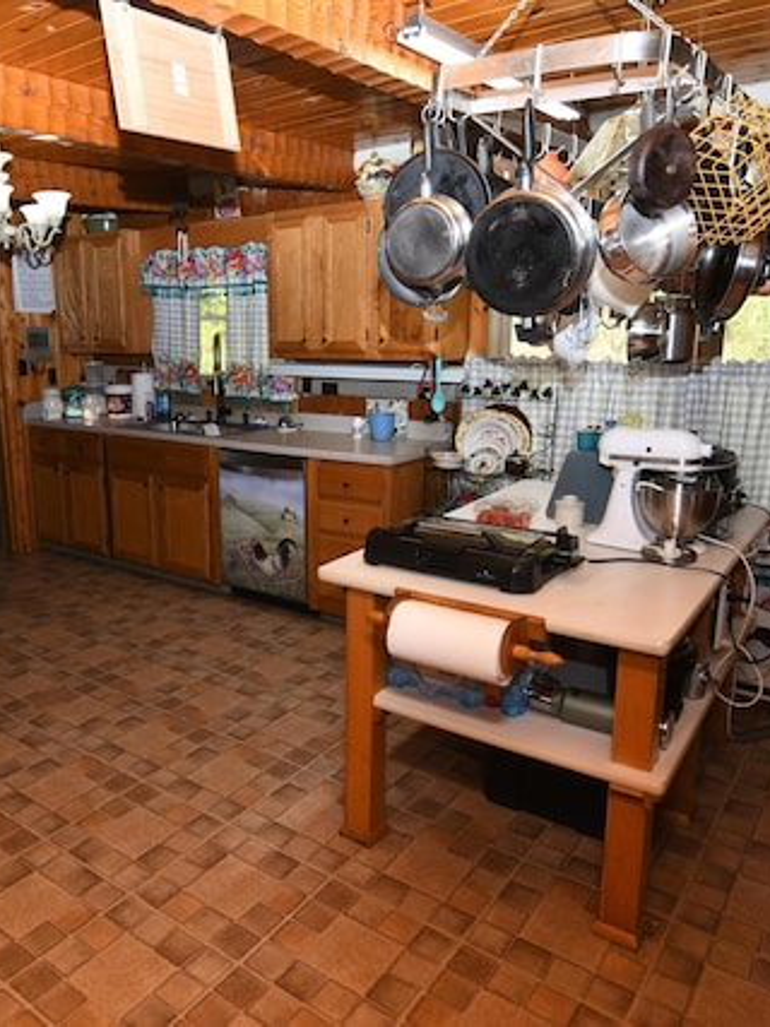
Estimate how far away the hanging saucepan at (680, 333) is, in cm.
248.4
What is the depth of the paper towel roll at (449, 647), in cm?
189.3
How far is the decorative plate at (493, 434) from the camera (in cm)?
378.9
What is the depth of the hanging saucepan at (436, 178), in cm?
217.8
